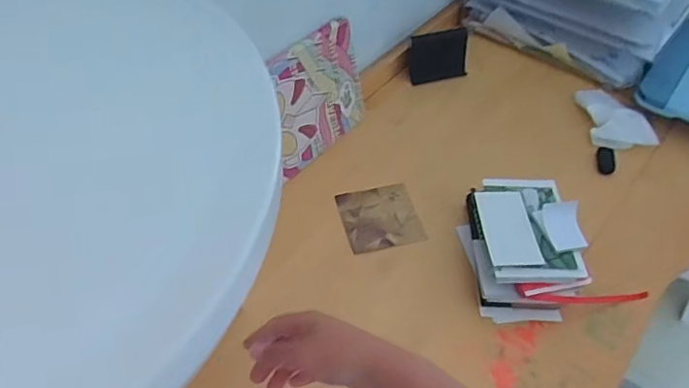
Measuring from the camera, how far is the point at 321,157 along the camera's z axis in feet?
2.548

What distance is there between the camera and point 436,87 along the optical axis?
893 mm

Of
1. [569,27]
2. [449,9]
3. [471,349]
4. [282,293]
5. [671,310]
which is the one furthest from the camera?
[671,310]

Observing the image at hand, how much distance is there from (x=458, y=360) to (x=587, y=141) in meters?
0.417

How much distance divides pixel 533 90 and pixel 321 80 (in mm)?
355

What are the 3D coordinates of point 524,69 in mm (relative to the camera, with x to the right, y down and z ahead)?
(300, -208, 920)

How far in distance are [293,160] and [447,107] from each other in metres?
0.271

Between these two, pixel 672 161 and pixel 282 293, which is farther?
pixel 672 161

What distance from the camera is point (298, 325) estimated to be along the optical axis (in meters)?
0.438

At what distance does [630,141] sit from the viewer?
0.785 metres

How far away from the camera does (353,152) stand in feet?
2.581

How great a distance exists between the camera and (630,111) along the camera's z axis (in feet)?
2.714

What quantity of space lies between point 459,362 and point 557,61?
0.591 m

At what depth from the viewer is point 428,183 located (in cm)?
76.2

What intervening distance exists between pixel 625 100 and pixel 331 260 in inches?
20.99

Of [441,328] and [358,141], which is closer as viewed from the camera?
[441,328]

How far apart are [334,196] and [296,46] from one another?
0.661 ft

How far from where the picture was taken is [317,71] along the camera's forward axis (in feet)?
2.426

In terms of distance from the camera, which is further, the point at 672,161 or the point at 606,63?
the point at 606,63

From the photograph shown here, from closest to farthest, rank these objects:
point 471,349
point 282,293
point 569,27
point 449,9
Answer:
point 471,349
point 282,293
point 569,27
point 449,9

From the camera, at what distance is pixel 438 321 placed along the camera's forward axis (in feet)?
2.030

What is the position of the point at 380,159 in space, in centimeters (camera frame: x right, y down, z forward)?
(5.2, -4.9, 78.6)

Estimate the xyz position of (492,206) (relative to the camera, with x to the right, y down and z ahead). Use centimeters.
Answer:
(17.4, 1.4, 65.0)
